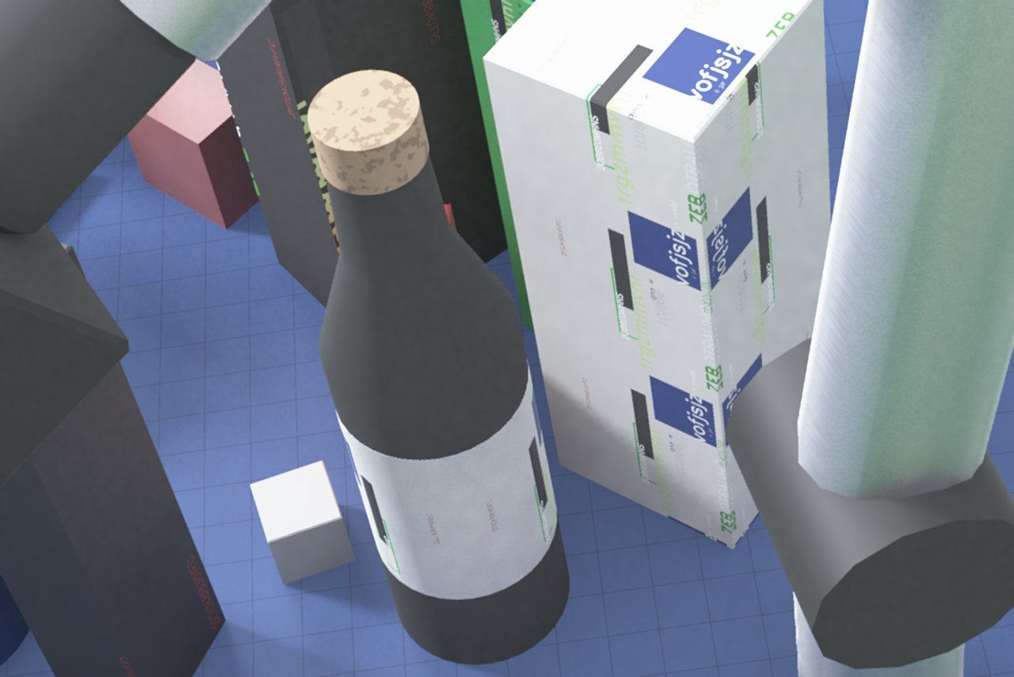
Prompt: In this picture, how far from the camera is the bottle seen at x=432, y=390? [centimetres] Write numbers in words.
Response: sixty-six centimetres

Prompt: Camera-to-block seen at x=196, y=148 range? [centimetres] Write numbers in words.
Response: eighty-eight centimetres

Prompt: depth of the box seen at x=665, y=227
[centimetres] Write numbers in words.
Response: sixty-seven centimetres

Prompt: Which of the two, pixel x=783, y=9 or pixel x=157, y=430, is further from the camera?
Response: pixel x=157, y=430

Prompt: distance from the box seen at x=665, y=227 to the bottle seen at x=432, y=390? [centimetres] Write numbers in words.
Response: eight centimetres

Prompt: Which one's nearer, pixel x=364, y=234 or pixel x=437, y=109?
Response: pixel x=364, y=234

